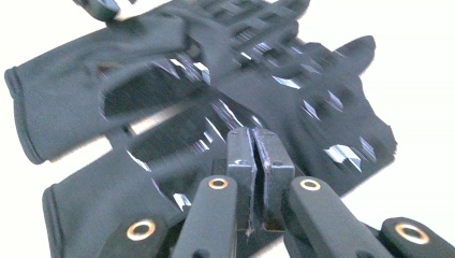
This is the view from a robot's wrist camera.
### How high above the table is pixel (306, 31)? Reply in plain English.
It's 0.0 inches up.

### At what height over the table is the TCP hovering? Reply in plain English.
The drop is 1.1 inches.

